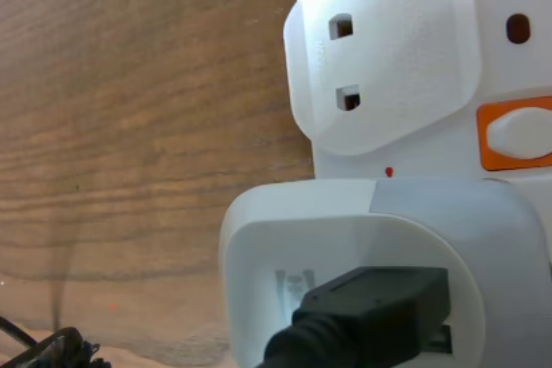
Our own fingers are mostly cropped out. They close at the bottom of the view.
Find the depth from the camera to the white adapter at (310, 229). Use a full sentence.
The white adapter at (310, 229) lies at roughly 84 mm from the camera.
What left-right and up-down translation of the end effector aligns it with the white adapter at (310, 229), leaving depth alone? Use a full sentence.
Pointing the fingers straight at the white adapter at (310, 229) calls for a shift of 4 mm to the right and 30 mm up.
